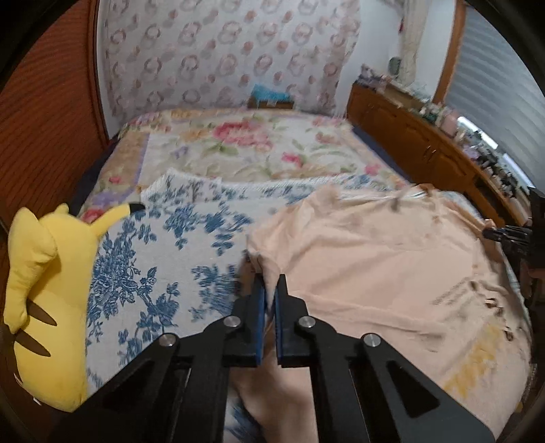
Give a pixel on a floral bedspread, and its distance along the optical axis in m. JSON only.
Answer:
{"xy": [245, 147], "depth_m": 0.830}

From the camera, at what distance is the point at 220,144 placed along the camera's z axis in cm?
82.1

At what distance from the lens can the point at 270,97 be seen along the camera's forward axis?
60.90 inches

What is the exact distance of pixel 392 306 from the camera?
0.511 feet

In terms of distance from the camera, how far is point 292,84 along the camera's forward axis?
159.6cm

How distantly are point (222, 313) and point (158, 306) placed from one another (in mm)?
50

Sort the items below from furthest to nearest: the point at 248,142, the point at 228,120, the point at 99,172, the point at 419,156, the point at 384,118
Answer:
the point at 384,118 → the point at 419,156 → the point at 228,120 → the point at 248,142 → the point at 99,172

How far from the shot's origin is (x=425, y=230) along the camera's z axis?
0.227 meters

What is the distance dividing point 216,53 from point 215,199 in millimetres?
1547

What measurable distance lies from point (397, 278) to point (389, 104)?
72.53 inches

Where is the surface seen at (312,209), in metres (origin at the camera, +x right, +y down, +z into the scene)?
(0.041, -0.017, 0.204)

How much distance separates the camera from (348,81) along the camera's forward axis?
1668 millimetres

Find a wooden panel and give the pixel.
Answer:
(41, 136)

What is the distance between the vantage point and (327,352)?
0.061 metres

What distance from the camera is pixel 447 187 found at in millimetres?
1005

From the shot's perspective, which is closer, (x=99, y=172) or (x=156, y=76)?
(x=99, y=172)

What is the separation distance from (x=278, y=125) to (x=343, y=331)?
110.2cm

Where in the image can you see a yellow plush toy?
[44,290]

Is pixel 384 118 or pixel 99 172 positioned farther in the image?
pixel 384 118

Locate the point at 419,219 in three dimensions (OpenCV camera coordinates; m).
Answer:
(0.209, -0.010, 0.240)

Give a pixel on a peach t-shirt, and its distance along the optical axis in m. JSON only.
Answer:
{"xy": [375, 259], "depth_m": 0.184}
